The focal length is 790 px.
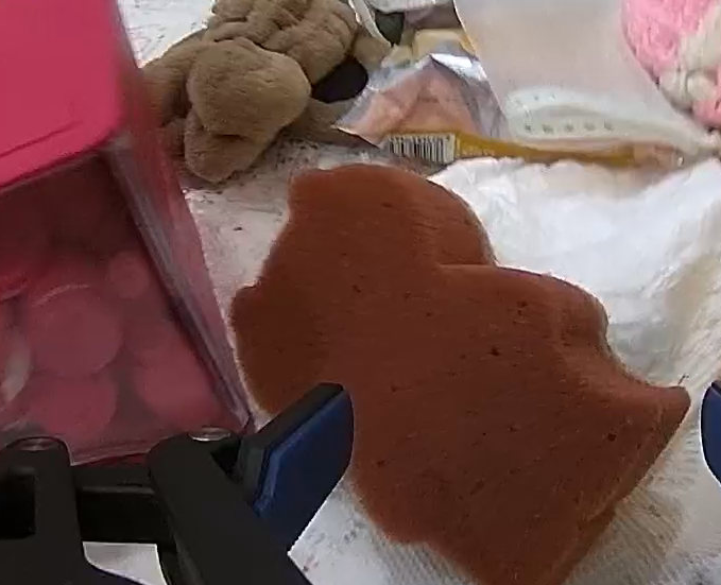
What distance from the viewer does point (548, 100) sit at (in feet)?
0.765

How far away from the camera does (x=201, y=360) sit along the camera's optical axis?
21.8 centimetres

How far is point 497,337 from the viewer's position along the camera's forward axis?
172 millimetres

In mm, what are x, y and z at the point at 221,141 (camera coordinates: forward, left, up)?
(298, 54, 56)

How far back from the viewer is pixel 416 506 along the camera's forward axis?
184mm

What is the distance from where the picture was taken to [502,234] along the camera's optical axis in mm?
238

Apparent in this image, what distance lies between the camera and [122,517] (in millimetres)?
97

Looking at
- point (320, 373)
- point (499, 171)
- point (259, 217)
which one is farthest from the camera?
point (259, 217)

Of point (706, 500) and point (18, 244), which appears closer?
point (18, 244)

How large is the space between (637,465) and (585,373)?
2.4 cm

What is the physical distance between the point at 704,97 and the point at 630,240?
0.247 ft

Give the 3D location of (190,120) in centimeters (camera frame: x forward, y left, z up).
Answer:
(30.0, 6.8, 6.5)

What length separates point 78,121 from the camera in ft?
0.534

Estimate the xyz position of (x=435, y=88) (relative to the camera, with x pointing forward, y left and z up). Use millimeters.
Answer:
(280, -26, 74)

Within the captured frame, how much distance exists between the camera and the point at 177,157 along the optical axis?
1.037 ft

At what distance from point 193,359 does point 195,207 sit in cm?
11.5

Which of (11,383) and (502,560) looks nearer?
(502,560)

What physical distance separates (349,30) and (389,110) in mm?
76

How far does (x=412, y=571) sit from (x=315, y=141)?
19.2cm

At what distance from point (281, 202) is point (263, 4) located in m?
0.085

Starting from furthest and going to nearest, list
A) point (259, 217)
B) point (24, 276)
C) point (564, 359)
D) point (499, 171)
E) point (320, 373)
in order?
point (259, 217)
point (499, 171)
point (320, 373)
point (24, 276)
point (564, 359)

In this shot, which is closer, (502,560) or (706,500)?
(502,560)

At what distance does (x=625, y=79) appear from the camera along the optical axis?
255 millimetres
